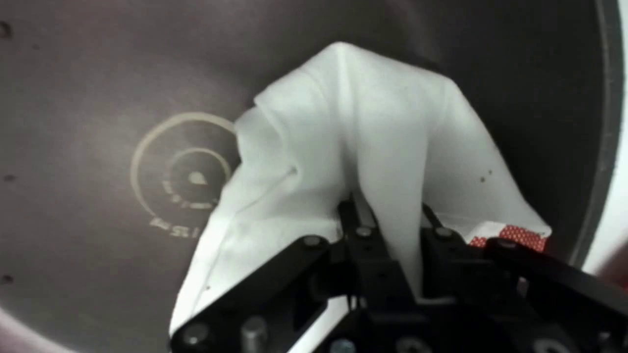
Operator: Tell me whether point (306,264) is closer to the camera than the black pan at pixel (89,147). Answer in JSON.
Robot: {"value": true}
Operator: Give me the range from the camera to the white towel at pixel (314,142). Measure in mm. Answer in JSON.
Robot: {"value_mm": 153}
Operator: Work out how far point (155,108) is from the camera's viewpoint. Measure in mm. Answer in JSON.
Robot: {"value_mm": 158}
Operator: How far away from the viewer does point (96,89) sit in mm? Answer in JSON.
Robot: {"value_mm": 152}
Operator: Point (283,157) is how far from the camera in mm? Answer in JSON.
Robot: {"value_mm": 157}
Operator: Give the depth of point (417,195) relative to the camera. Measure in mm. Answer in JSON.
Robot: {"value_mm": 145}
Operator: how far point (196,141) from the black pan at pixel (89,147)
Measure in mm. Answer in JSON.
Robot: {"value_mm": 47}
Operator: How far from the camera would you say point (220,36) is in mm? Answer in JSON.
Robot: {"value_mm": 152}
